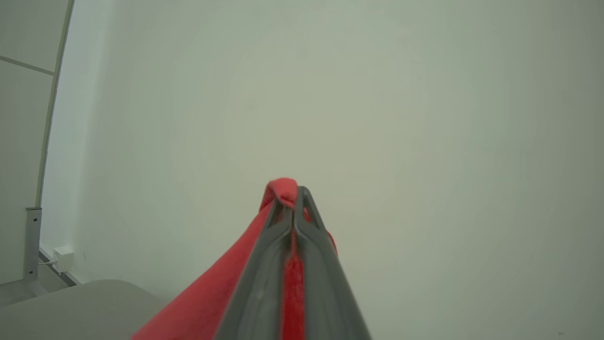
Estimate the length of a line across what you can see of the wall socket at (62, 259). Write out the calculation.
Physical size: about 11.3 cm
Edge pixels: (62, 246), (62, 272)
Size in the image = 272 - 246 = 26 px
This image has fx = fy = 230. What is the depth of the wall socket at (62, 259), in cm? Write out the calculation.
Depth = focal length * physical size / size in the image = 230 * 11.3 / 26 = 100.0 cm
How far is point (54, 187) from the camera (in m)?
0.92
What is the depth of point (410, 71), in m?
0.50
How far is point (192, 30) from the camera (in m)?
0.72
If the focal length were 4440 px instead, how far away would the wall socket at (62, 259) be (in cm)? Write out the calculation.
Depth = focal length * physical size / size in the image = 4440 * 11.3 / 26 = 1929.7 cm
